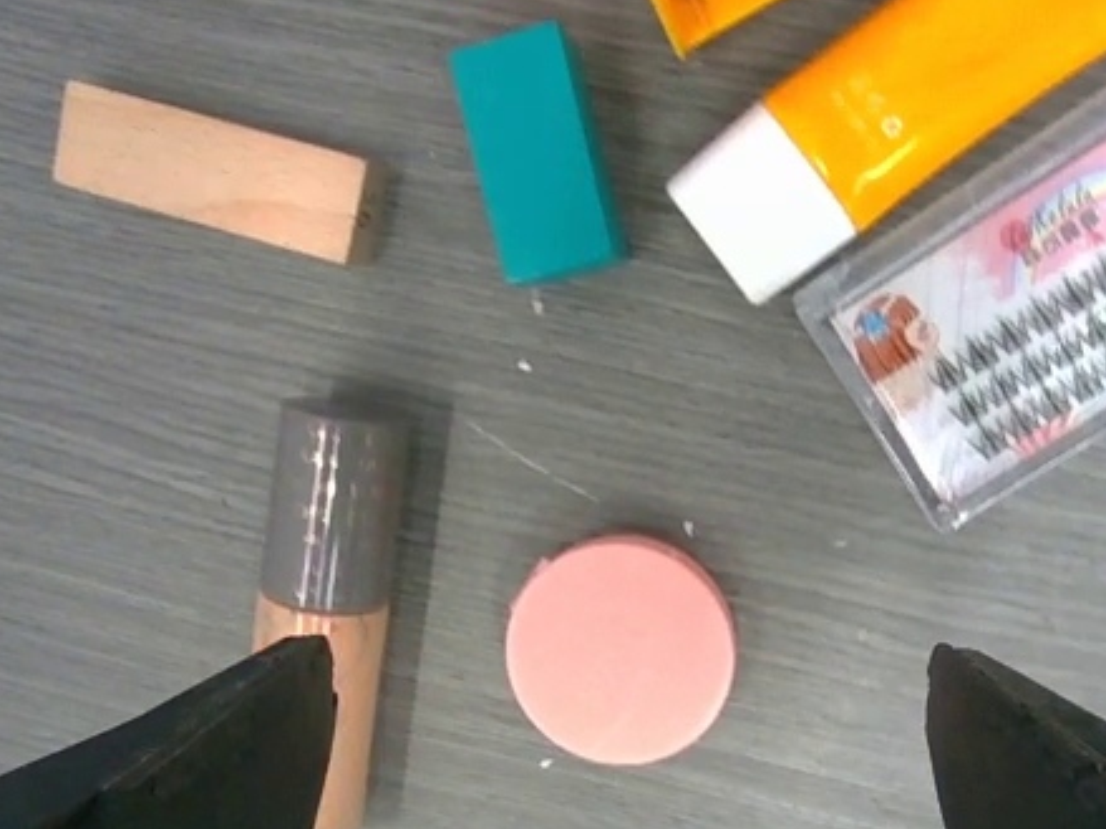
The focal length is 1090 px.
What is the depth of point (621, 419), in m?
0.26
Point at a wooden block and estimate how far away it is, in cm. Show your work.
Pixel: (152, 154)
Opposite edges: (59, 132), (368, 215)
Size in the image = √((368 - 59)² + (215 - 132)²) = 320 px
Real size ≈ 7.7 cm
Distance = focal length · real size / size in the image = 1090 · 7.7 / 320 = 26.2 cm
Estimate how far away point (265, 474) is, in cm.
27.8
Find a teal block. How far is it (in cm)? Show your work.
Pixel: (515, 71)
Opposite edges: (504, 35), (569, 276)
Size in the image = √((569 - 504)² + (276 - 35)²) = 250 px
Real size ≈ 5.1 cm
Distance = focal length · real size / size in the image = 1090 · 5.1 / 250 = 22.2 cm
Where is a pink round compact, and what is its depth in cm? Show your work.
Pixel: (618, 643)
Opposite edges: (621, 535), (621, 764)
Size in the image = 764 - 535 = 229 px
Real size ≈ 5.6 cm
Distance = focal length · real size / size in the image = 1090 · 5.6 / 229 = 26.7 cm
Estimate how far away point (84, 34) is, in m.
0.26
